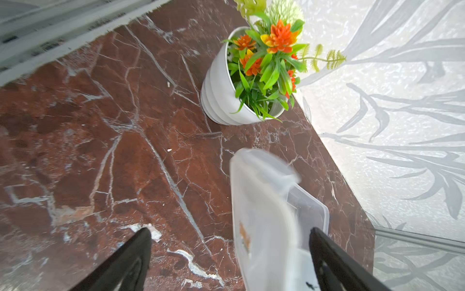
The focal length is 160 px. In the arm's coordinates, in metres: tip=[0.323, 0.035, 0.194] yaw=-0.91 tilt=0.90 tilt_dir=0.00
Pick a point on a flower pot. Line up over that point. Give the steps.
Flower pot: pixel (219, 95)
Spot straight below the gripper: (154, 203)
Offset right in the image ≈ 0.056 m
Offset up in the image ≈ 0.142 m
Image right, in the arm's axes = (cos(yaw), sin(yaw)) = (cos(-0.91), sin(-0.91)) = (0.614, -0.790)
Image up, in the arm's axes = (-sin(yaw), cos(yaw)) = (0.790, 0.614)
Move = offset right * image right + offset up * image up = 0.056 * (0.614, -0.790) + 0.142 * (0.790, 0.614) = (0.147, 0.043) m
New position = tip + move = (0.323, 0.035) + (0.147, 0.043) = (0.470, 0.078) m
Distance to move = sqrt(0.147^2 + 0.043^2) = 0.153 m
Lined up already (within 0.02 m)? 0.153 >= 0.02, so no
